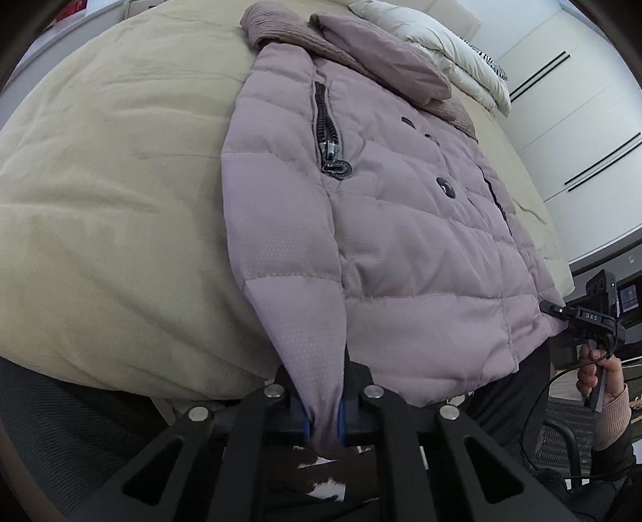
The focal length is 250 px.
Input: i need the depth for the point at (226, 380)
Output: The depth is 0.115 m.
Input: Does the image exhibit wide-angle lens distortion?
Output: Yes, it has a curved, fisheye-like appearance.
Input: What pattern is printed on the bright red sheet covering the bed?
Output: The sheet is plain pale yellow, not red.
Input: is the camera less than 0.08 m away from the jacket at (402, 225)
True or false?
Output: False
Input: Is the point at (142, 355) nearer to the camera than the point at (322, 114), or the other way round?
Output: Should be the point at (142, 355).
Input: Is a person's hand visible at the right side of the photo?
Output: Yes, it is holding a black device.
